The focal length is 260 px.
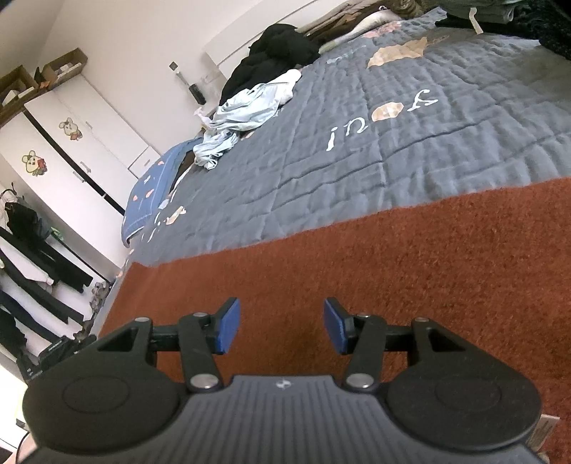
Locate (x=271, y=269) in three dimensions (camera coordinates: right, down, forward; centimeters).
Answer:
(-1.1, 2.8, 25.4)

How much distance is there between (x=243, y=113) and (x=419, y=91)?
560mm

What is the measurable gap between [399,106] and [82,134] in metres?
2.302

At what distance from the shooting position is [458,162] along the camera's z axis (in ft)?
0.711

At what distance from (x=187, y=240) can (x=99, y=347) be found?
442mm

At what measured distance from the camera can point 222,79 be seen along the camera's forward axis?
1.657 metres

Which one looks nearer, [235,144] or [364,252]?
[364,252]

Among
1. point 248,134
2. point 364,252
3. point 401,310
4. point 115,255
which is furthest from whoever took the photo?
point 115,255

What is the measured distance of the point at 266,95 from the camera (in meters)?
0.763

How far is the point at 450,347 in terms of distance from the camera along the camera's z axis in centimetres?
7.0

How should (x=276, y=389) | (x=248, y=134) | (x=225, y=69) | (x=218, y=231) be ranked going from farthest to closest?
(x=225, y=69) → (x=248, y=134) → (x=218, y=231) → (x=276, y=389)

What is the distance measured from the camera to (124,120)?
2002 millimetres

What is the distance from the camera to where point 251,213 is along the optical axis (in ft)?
1.310

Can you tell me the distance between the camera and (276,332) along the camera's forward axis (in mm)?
197

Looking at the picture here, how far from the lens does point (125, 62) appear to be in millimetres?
1567

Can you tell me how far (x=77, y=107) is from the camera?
156.2 cm

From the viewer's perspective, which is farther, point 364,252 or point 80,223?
point 80,223

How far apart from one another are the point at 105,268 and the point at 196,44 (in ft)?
6.050

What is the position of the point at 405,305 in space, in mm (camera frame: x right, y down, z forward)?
(82, 44, 162)

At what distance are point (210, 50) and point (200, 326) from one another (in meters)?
1.954

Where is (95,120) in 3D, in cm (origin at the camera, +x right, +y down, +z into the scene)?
(-164.4, -105.2, 172.6)

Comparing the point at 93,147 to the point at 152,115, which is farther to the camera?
the point at 152,115
